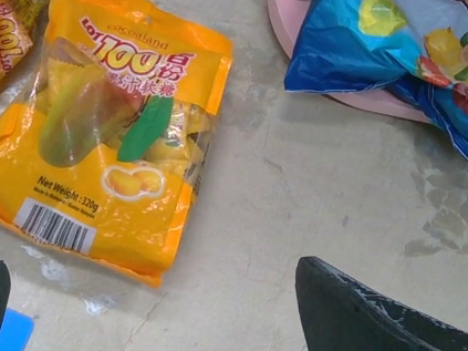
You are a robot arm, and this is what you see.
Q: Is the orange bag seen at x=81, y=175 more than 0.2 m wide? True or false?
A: False
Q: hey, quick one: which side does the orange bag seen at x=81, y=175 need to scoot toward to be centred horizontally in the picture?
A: Right
